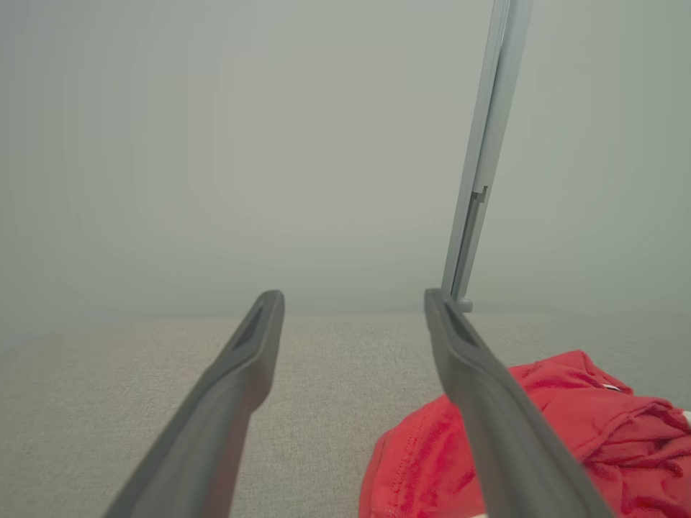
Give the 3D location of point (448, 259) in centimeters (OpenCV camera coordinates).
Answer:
(22.8, 0.2, 77.2)

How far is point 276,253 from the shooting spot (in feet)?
2.31

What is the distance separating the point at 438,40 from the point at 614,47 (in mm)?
358

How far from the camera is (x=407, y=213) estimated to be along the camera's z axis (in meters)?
0.72

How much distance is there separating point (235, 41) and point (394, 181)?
352mm

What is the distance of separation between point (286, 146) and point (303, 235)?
0.17 metres

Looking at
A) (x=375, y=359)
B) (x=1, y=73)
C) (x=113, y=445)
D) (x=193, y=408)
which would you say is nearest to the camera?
(x=193, y=408)

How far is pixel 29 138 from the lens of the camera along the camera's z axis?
56.7 cm

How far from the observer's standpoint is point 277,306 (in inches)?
3.83

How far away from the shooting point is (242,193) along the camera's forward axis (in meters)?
0.65

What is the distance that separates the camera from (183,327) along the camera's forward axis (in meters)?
0.44

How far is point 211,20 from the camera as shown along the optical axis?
1.818 feet

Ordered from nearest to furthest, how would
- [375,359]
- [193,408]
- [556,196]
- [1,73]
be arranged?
[193,408], [375,359], [1,73], [556,196]

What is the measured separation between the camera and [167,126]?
596 millimetres

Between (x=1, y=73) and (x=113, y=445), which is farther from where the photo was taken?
(x=1, y=73)

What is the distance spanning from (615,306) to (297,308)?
2.710ft

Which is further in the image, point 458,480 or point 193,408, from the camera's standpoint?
point 458,480

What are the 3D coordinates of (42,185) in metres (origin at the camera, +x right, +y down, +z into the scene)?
(-0.503, -0.122, 0.595)

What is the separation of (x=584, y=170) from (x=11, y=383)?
98.2 cm

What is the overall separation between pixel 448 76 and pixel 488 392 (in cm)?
68.7

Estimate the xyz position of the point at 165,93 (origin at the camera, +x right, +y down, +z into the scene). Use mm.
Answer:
(-287, -264, 579)

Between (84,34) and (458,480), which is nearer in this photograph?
(458,480)

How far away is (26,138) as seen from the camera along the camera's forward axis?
566 mm
